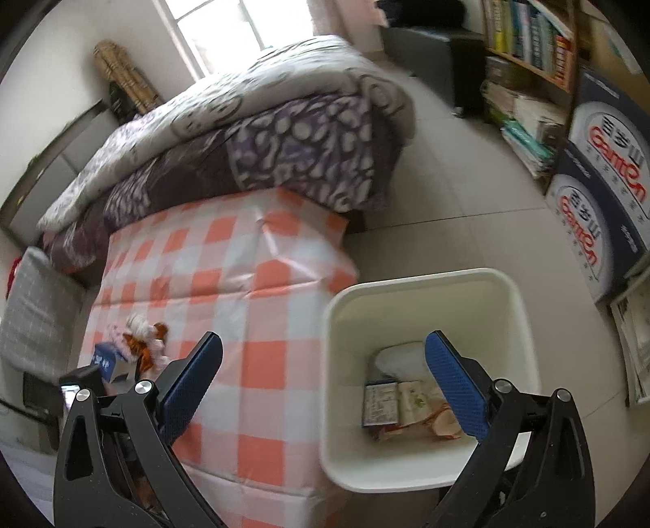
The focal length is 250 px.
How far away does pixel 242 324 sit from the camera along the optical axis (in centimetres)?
29.3

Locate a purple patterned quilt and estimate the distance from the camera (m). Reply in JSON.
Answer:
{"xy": [284, 134], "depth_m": 0.404}

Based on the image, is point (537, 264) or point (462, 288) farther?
point (537, 264)

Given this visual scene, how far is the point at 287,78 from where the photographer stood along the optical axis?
1.282ft

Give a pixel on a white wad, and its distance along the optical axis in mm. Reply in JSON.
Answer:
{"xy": [400, 351], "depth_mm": 420}

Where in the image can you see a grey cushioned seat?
(37, 309)

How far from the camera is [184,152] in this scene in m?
0.46

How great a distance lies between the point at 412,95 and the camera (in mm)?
1075

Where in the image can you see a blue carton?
(107,362)

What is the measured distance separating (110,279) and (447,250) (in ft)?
2.72

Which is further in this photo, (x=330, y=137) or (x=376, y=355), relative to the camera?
(x=376, y=355)

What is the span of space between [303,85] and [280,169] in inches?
7.11

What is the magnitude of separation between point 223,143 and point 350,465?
558 mm

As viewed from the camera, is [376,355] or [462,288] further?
[376,355]

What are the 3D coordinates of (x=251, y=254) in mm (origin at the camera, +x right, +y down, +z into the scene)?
(-108, -17, 354)

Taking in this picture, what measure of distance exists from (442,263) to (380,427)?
38.2cm

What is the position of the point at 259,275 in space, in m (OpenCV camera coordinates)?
(-0.087, 0.013, 0.327)

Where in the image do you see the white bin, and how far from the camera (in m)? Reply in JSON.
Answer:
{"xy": [524, 325], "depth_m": 0.198}

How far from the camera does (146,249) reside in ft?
1.46

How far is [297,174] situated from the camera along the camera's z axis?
1.433ft

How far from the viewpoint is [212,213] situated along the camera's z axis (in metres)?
0.44

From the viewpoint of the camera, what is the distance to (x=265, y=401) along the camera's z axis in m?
0.23
